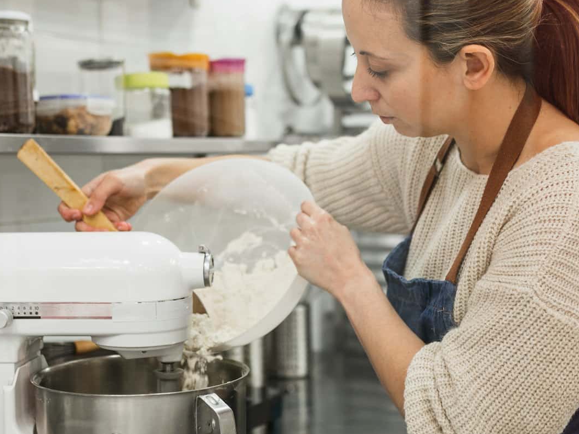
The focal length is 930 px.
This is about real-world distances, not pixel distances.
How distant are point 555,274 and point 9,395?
1.82 ft

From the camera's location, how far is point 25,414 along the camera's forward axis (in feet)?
3.10

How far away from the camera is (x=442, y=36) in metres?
0.91

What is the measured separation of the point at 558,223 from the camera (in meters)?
0.93

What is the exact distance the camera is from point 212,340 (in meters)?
1.03

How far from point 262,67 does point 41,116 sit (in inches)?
12.8

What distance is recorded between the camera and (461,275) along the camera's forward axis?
1.02m

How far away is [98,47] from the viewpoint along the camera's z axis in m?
1.51

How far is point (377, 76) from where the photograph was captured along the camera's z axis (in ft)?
3.16

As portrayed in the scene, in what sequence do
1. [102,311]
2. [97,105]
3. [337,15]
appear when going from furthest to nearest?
[97,105]
[337,15]
[102,311]

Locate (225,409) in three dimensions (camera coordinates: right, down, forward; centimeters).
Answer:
(-6, 19, 92)

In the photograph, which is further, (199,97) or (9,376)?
(199,97)

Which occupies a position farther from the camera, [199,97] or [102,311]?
[199,97]

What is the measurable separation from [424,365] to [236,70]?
0.59m

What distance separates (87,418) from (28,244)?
0.59ft

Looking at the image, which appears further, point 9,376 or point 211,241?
point 211,241

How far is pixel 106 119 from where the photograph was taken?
4.46ft

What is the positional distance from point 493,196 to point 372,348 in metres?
0.21

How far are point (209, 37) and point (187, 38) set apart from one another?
0.06 meters

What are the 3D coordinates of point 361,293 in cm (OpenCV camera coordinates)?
(8, 9, 103)

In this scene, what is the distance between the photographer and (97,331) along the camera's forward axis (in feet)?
2.94

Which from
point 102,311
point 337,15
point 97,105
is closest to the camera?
point 102,311

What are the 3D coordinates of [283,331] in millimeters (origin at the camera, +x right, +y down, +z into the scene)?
(-8, 149, 1206)
